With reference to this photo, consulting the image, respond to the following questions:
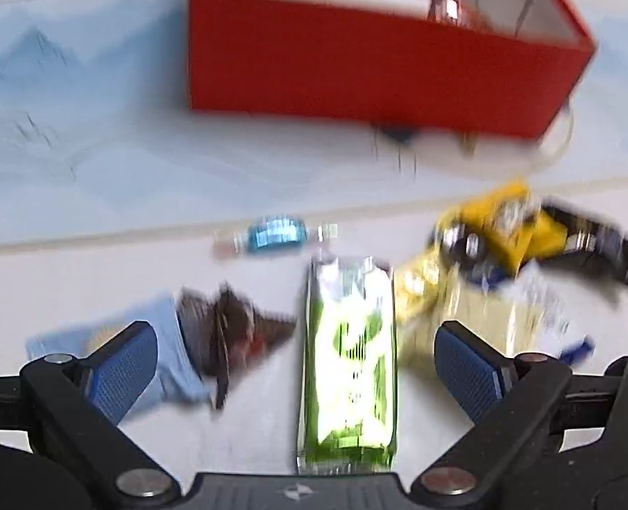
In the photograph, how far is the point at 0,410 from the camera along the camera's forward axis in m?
0.09

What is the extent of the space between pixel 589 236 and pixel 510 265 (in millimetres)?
72

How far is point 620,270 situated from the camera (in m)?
0.31

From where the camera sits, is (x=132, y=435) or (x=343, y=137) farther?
(x=343, y=137)

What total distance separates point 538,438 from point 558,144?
1.254 feet

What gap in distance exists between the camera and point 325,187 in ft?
1.10

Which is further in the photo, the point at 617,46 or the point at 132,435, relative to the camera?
the point at 617,46

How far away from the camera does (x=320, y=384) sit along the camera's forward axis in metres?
0.25

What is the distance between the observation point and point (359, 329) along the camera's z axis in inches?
10.44

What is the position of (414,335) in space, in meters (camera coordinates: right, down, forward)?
(0.054, 0.044, 0.276)

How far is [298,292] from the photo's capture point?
0.970ft

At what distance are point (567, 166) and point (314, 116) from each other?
0.21 metres

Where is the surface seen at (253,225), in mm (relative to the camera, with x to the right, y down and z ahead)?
(-36, -18, 313)

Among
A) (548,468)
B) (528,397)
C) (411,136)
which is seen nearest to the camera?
(548,468)

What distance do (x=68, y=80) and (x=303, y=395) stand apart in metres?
0.29

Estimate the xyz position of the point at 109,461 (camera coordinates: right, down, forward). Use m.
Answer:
(-0.029, 0.030, 0.067)

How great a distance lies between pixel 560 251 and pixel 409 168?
12.0cm

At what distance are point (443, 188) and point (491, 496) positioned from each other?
1.007ft

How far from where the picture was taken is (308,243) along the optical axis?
0.31 metres

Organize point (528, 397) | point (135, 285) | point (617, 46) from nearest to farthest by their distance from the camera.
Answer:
point (528, 397)
point (135, 285)
point (617, 46)

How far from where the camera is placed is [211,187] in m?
0.32

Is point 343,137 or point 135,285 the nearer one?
point 135,285

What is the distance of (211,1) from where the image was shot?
26.7 centimetres
